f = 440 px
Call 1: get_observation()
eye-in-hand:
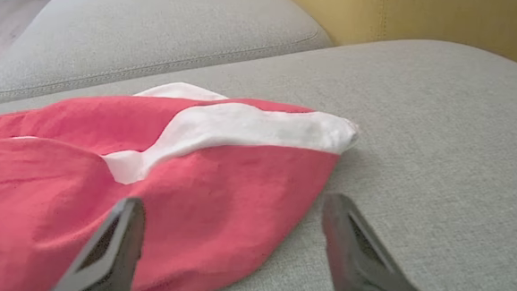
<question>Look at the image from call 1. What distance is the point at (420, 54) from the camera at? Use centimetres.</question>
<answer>47.9 cm</answer>
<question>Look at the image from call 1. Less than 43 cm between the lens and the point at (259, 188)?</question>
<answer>Yep</answer>
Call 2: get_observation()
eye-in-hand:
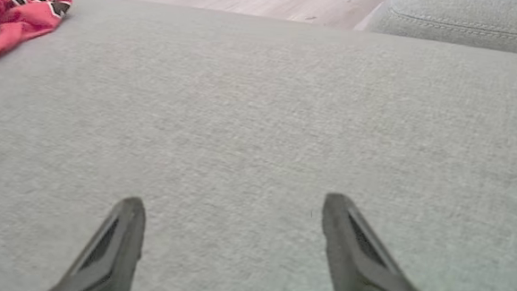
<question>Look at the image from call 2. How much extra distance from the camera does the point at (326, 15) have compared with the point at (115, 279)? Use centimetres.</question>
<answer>138.9 cm</answer>
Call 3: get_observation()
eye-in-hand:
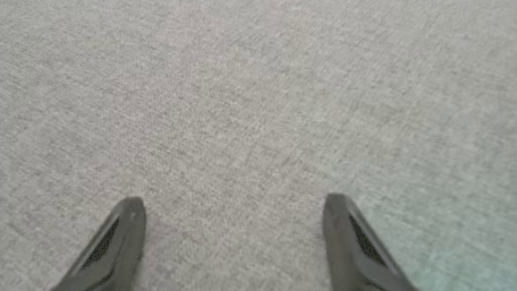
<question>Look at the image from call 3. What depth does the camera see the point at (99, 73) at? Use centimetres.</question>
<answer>15.1 cm</answer>
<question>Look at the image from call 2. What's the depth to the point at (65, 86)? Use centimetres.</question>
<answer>29.1 cm</answer>
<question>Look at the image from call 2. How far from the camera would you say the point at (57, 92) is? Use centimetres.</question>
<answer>28.3 cm</answer>
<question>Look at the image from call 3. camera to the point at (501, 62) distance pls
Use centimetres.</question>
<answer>15.8 cm</answer>
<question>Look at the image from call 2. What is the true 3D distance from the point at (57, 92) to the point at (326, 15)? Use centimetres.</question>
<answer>129.5 cm</answer>
